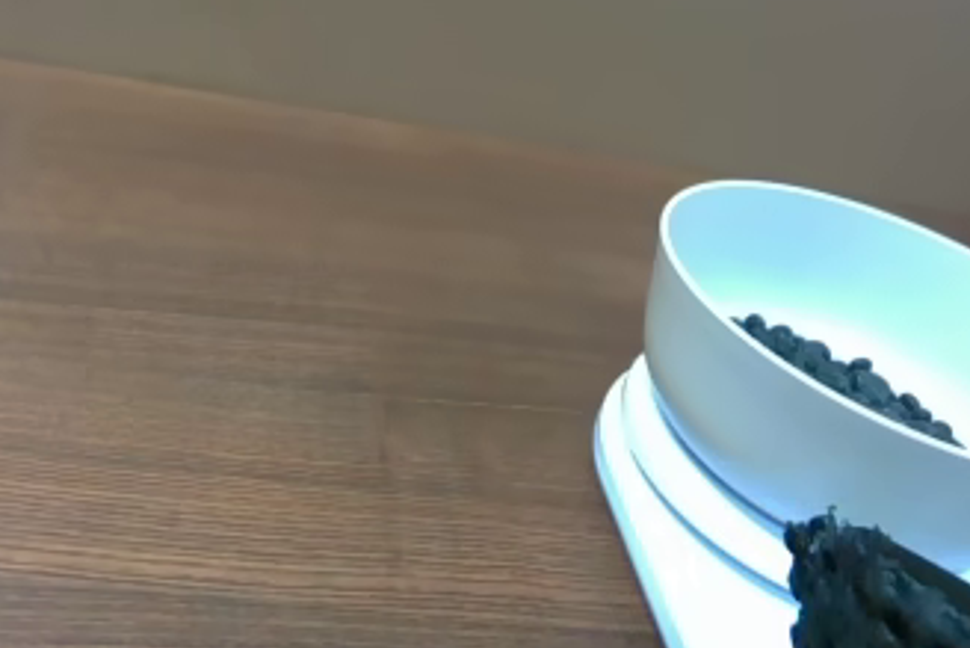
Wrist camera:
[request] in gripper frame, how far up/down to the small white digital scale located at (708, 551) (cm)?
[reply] 16.3 down
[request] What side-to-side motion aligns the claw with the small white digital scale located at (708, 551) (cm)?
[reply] 11.1 right
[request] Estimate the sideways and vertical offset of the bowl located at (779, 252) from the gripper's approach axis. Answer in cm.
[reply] 17.0 right, then 11.4 down
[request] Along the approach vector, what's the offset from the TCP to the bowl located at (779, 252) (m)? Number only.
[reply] 0.284
